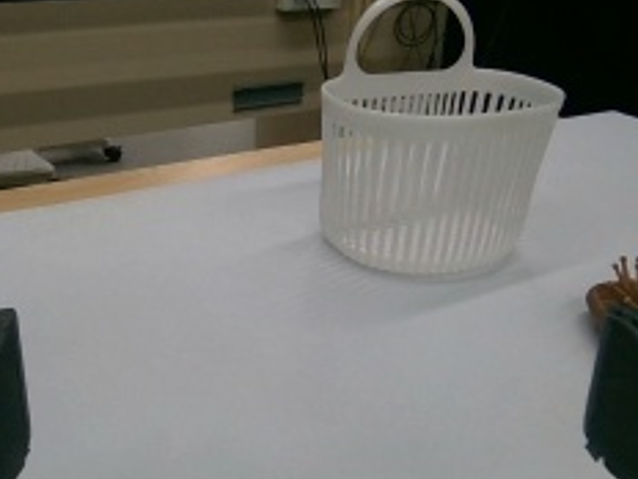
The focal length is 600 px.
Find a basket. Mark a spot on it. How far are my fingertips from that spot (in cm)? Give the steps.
Where the fingertips would meet: at (293, 334), depth ≈ 11.4 cm
Basket: at (433, 136), depth ≈ 29.1 cm
Forward = object depth − fingertip depth = 29.1 − 11.4 = 17.7 cm
Right of the fingertips ≈ 8.3 cm
Down from the fingertips ≈ -8.5 cm
Straight-line distance = √(forward² + right² + down²) = √(17.7² + 8.3² + (-8.5)²) = 21.3 cm
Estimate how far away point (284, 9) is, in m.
1.495
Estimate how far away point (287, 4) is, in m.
1.485
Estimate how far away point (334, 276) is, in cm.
34.4
